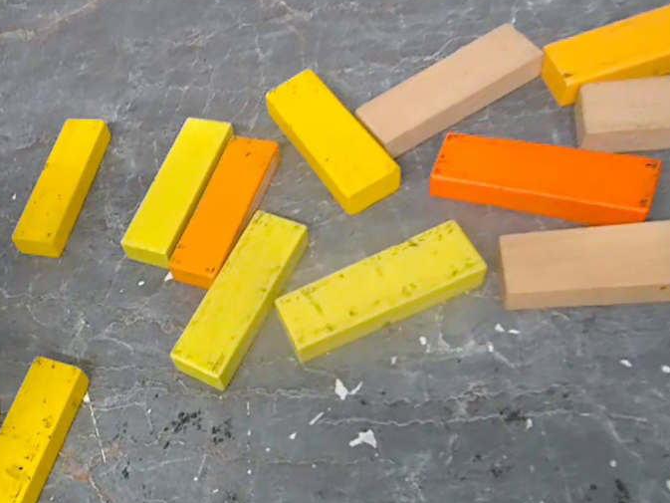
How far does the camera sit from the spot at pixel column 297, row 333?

Around 0.318 m

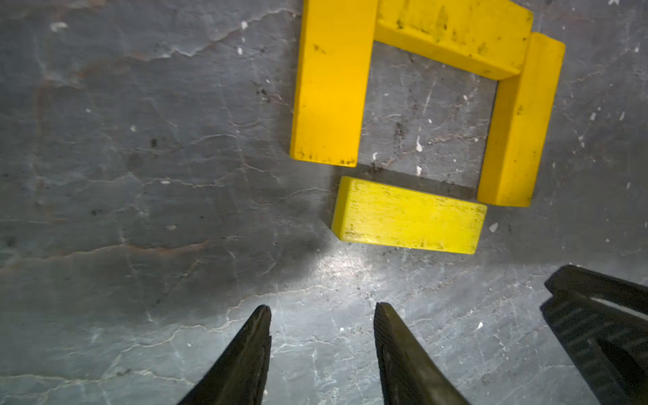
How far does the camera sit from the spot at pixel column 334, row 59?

Around 0.093 m

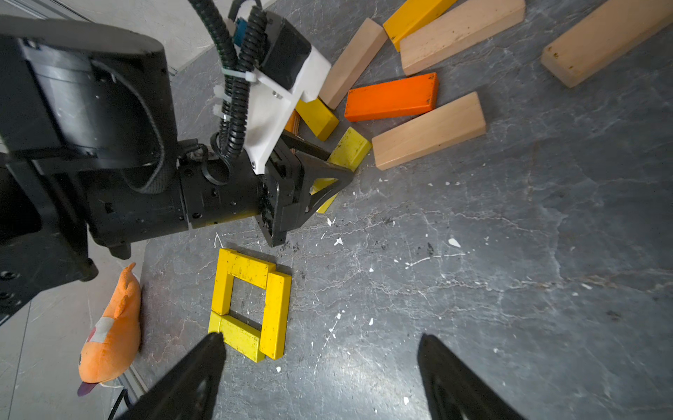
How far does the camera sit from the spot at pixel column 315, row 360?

Around 0.257 m

